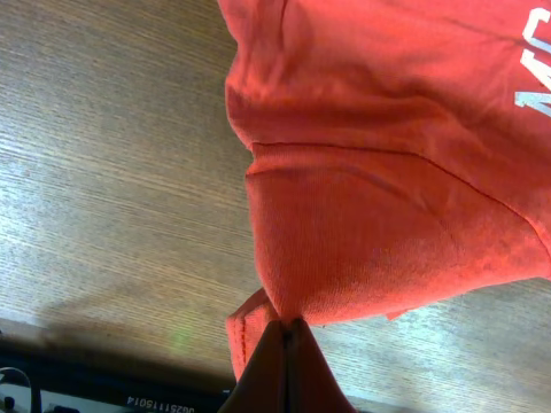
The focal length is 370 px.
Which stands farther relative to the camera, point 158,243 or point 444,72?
point 158,243

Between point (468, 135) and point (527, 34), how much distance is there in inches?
2.11

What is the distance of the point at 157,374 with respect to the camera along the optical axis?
26.9 centimetres

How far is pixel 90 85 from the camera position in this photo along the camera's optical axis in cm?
19.2

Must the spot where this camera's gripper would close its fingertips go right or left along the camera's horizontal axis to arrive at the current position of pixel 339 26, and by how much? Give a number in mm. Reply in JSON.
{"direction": "right", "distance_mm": 26}

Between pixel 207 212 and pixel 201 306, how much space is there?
0.068 meters

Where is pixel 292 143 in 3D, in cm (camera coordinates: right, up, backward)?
(0.8, 3.0, -18.1)

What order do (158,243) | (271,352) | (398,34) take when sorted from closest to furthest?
1. (271,352)
2. (398,34)
3. (158,243)

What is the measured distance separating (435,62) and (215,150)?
0.121 m

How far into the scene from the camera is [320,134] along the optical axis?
0.181m

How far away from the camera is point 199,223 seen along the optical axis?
0.730 ft

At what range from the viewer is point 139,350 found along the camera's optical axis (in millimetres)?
261

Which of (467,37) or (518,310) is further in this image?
(518,310)

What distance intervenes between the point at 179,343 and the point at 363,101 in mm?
198

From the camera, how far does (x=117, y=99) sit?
0.195m

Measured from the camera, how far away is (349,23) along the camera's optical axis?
0.169 metres

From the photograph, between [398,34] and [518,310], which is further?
[518,310]

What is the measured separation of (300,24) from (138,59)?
0.082m

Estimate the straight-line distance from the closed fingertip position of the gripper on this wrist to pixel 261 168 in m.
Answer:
0.097

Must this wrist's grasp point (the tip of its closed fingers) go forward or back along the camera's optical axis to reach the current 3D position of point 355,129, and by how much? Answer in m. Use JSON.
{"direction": "forward", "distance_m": 0.088}

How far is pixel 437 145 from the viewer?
18.9cm

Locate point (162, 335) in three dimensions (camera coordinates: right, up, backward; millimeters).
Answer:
(-77, -88, -256)

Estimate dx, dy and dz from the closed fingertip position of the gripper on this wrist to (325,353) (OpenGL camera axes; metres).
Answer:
(0.033, -0.071, -0.168)

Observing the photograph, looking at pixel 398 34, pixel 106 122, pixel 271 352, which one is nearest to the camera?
pixel 271 352

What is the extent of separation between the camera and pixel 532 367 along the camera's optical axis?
0.270m

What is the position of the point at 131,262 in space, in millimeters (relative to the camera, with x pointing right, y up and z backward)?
(-89, -34, -233)

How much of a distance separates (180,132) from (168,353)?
15.7 centimetres
